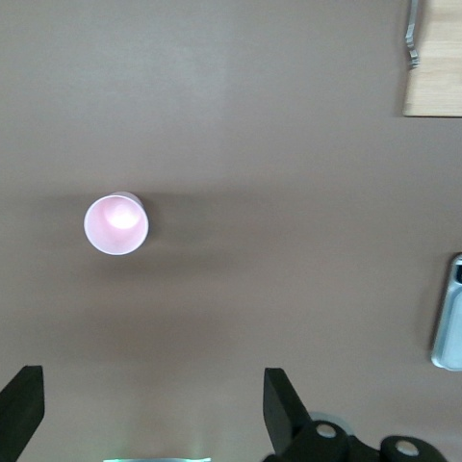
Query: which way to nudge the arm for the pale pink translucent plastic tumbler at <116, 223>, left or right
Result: Left
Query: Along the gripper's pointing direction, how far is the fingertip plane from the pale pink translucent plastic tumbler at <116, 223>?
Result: 37.7 cm
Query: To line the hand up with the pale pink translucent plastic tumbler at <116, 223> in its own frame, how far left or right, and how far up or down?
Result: 7.9 cm to the left, 4.6 cm up
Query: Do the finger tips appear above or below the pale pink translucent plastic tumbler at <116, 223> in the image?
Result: Below
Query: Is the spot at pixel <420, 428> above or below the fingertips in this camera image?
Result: Below
